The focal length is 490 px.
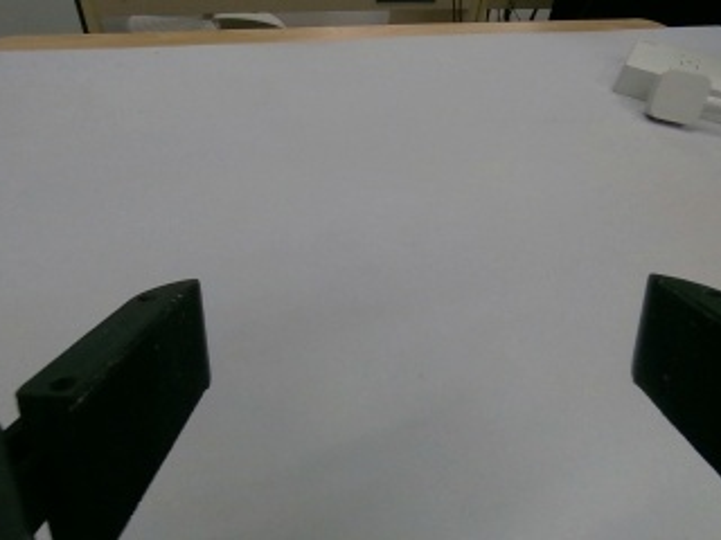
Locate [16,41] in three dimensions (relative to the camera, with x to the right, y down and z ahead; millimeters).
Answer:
(-287, -191, 410)

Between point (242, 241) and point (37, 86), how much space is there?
0.209 m

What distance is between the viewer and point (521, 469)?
0.529 ft

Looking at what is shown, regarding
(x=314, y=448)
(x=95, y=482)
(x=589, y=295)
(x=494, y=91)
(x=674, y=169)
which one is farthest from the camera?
(x=494, y=91)

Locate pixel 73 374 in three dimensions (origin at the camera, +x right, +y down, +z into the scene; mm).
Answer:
(-37, 14, 63)

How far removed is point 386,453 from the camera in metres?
0.161

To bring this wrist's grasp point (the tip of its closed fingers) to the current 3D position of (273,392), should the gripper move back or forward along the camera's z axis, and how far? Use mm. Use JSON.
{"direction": "forward", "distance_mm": 61}

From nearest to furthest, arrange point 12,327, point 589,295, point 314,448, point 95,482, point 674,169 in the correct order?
point 95,482
point 314,448
point 12,327
point 589,295
point 674,169

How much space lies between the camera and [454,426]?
0.560 ft

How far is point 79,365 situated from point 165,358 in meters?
0.015

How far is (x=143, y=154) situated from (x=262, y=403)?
0.178 meters

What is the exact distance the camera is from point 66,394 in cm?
5.9

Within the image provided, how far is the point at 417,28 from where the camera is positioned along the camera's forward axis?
542 mm

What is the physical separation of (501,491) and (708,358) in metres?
0.097

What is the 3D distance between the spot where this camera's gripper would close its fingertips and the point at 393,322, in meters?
0.091

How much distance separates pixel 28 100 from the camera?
0.307 meters

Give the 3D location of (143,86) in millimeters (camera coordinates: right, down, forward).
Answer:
(-148, -125, 335)

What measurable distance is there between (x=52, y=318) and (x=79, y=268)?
0.028m

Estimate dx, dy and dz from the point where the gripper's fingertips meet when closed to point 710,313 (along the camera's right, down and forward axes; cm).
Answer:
(4.5, 0.0, -3.6)

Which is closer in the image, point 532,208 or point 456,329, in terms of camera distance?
point 456,329

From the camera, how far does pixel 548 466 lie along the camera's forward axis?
6.39 inches

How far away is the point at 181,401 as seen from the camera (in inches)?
3.35

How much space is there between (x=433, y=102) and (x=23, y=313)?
0.950 feet

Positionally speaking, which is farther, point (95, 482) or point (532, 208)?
point (532, 208)

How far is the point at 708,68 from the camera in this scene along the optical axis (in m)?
0.412

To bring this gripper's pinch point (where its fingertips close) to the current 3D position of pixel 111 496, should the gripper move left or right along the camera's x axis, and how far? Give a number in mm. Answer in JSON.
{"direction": "left", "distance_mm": 46}
